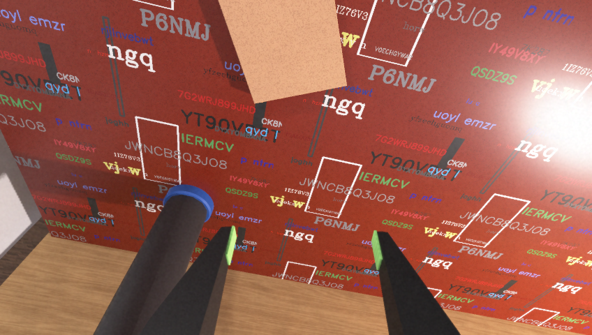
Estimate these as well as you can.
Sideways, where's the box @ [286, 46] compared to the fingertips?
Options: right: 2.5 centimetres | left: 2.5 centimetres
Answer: left: 2.5 centimetres
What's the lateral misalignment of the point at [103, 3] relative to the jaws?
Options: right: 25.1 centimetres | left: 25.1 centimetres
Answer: left: 25.1 centimetres
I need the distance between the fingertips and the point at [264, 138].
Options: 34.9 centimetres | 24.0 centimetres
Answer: 34.9 centimetres
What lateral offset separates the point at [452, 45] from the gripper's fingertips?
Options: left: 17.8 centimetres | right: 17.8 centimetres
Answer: right: 17.8 centimetres
